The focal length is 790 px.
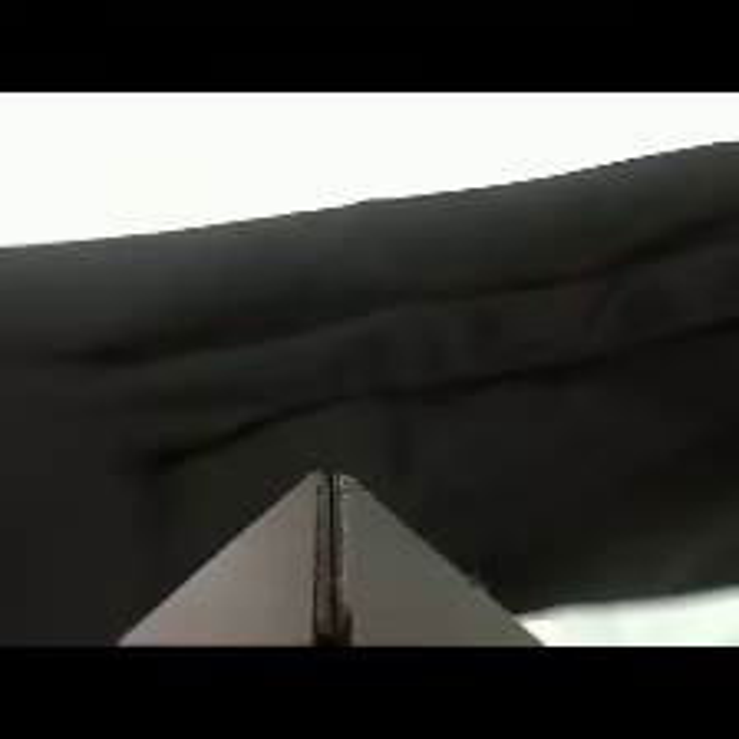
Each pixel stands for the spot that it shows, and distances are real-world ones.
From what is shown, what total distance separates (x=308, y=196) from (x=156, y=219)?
68 mm

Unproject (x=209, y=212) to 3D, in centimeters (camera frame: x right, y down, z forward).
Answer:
(-5.3, -6.6, 31.0)

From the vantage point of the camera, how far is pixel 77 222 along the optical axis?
284 millimetres

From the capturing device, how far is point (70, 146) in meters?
0.284

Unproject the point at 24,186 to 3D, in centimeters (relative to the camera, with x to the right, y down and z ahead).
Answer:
(-11.1, -6.8, 27.6)

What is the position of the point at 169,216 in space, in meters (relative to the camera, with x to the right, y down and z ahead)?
(-0.066, -0.063, 0.302)

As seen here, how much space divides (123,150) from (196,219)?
1.43 inches

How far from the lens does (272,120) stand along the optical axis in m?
0.326

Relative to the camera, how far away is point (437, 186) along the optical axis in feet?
1.204

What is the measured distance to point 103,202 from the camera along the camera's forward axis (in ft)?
0.947

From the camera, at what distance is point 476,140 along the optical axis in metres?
0.381

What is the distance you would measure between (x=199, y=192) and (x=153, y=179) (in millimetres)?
19

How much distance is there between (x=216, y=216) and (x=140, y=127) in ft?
0.140

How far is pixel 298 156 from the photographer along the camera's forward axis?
33.2 cm

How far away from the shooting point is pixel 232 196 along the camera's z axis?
31.6 cm

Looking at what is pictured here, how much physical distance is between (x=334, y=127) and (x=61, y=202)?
12.3 cm

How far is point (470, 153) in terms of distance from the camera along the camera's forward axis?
1.240ft

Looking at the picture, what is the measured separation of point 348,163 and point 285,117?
0.034m
